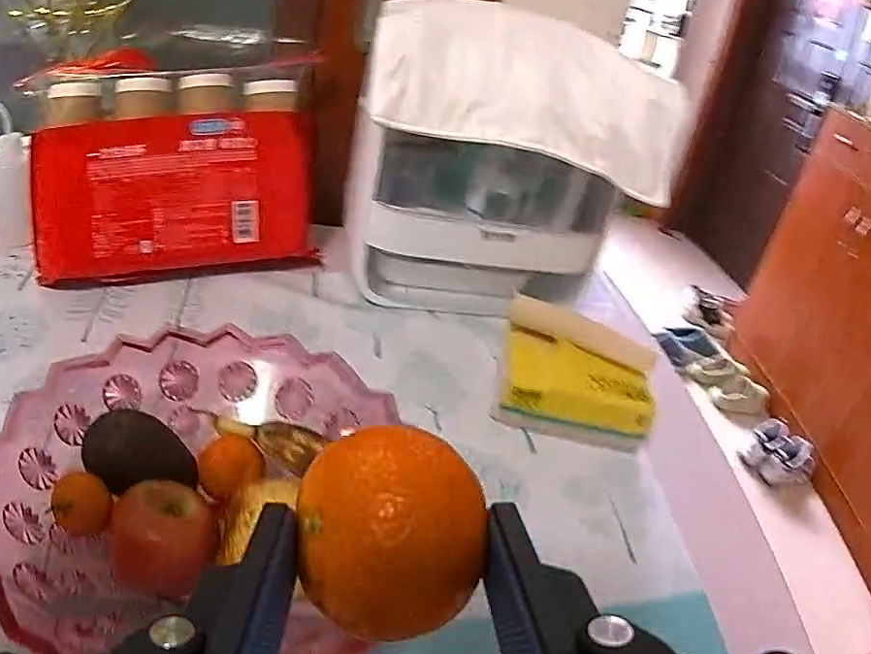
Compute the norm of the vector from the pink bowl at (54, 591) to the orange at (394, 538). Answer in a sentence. I'd say 267 millimeters.
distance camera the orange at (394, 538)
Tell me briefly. Close to 103 millimeters.
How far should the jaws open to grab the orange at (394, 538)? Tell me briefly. Around 36 millimeters across.
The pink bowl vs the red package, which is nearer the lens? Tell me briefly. Closer: the pink bowl
